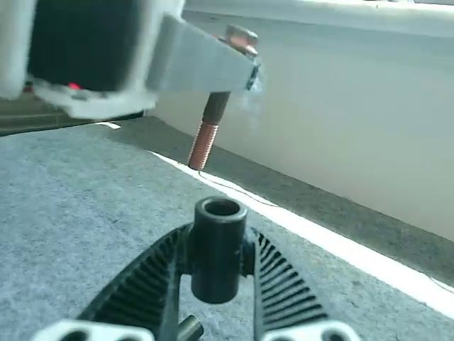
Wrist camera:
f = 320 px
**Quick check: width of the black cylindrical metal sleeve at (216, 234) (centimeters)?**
1.9cm

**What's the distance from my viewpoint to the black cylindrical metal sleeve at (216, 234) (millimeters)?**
111mm

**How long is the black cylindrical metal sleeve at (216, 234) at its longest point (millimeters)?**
40mm

